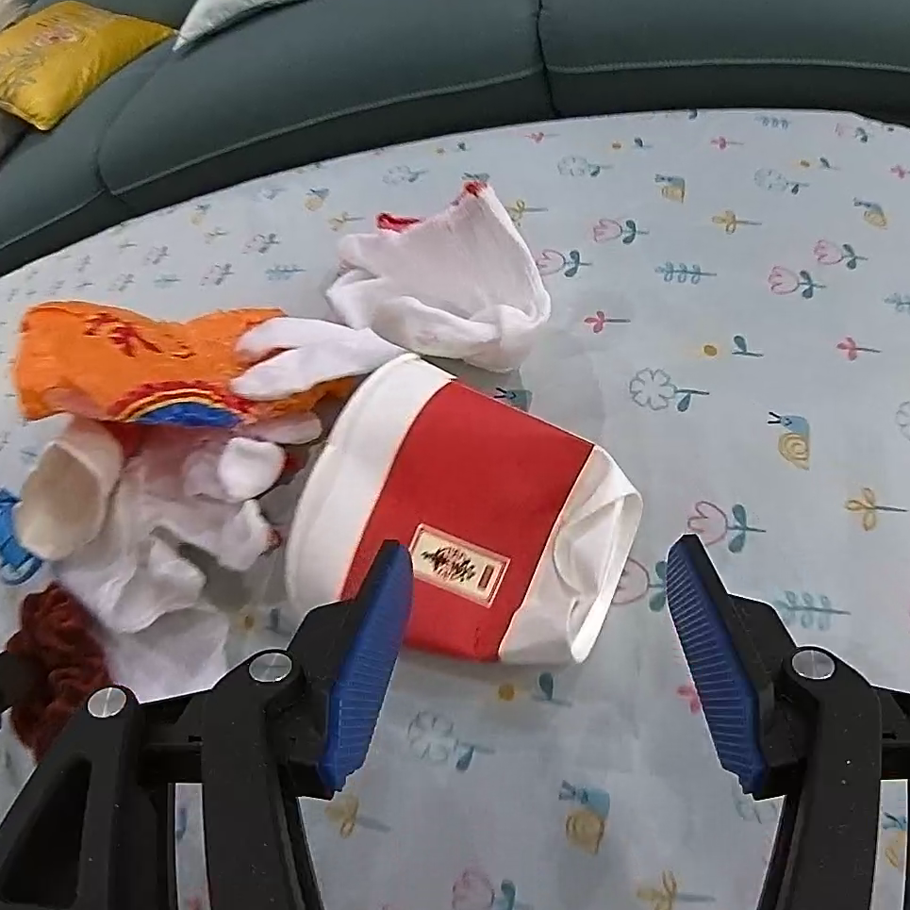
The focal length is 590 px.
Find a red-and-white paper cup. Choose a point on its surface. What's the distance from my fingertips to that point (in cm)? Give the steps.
Where the fingertips would meet: at (544, 570), depth ≈ 12.9 cm
Red-and-white paper cup: at (517, 521), depth ≈ 15.3 cm
Ahead = object depth - fingertip depth = 15.3 - 12.9 = 2.4 cm
Right of the fingertips ≈ -0.7 cm
Down from the fingertips ≈ -0.7 cm
Straight-line distance = sqrt(ahead^2 + right^2 + down^2) = sqrt(2.4^2 + (-0.7)^2 + (-0.7)^2) = 2.6 cm
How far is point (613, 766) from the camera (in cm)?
14.0
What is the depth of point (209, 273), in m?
0.284
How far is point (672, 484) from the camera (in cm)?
18.1
